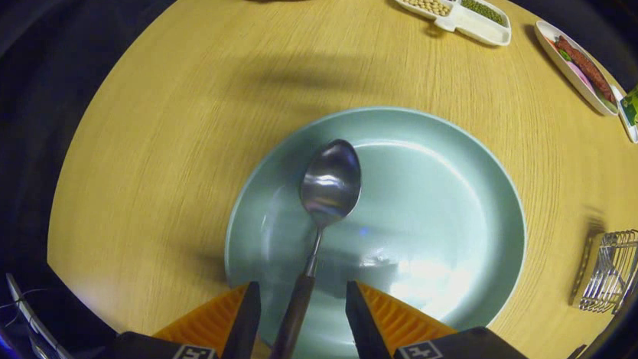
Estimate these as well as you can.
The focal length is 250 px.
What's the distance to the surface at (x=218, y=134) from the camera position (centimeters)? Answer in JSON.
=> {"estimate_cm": 21.0}
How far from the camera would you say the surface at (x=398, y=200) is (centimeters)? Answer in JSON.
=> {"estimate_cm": 17.3}
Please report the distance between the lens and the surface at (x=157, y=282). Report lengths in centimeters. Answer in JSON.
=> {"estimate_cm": 18.1}
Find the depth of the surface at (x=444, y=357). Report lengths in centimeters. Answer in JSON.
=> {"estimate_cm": 5.3}
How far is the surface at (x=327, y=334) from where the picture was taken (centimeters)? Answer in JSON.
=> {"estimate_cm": 15.0}
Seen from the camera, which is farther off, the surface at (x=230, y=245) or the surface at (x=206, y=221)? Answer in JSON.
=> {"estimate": "surface at (x=206, y=221)"}
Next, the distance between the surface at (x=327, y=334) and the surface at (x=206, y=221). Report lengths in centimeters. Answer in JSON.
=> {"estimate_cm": 14.2}
